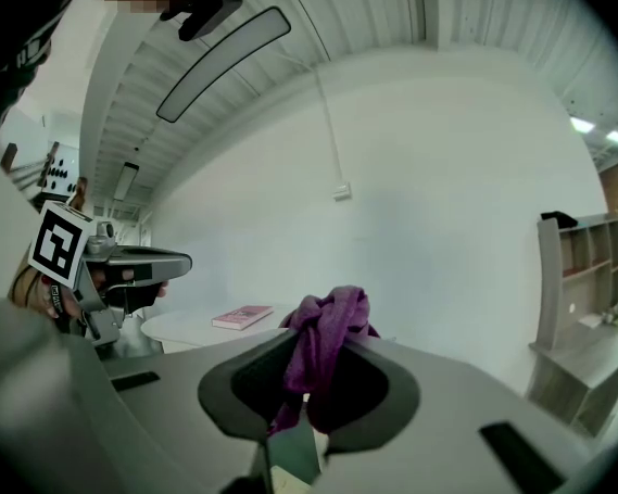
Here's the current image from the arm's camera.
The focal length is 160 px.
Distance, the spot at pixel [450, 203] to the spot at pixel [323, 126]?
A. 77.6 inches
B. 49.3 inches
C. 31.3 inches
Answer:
C
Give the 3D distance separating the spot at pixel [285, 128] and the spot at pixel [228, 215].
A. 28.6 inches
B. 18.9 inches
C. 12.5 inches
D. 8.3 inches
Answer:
A
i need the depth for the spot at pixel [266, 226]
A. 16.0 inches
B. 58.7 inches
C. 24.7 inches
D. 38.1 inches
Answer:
D
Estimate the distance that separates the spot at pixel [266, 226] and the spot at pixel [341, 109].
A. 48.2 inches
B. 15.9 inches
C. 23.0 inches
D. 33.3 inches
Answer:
D
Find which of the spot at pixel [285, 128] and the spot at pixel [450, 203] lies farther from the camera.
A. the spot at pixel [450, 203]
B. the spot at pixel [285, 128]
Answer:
B
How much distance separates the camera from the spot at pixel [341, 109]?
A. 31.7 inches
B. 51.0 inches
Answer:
A
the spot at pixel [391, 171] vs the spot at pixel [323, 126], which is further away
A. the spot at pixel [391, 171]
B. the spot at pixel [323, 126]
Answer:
B
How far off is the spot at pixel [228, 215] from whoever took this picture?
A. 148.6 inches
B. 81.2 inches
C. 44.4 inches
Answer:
C
